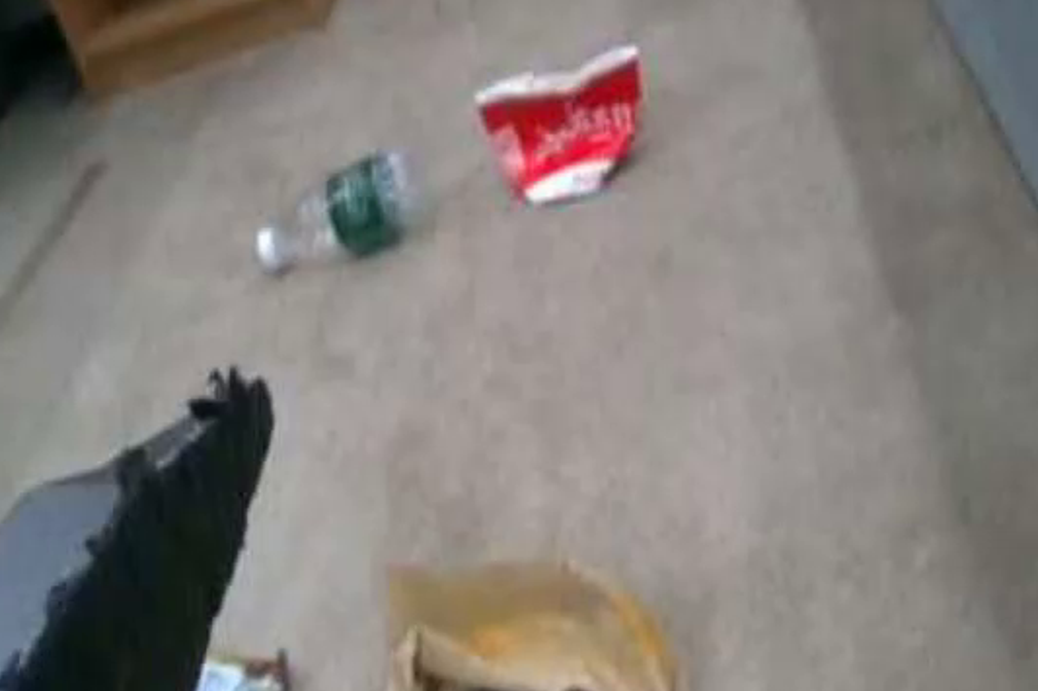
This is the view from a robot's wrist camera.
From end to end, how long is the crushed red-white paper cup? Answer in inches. around 5.8 inches
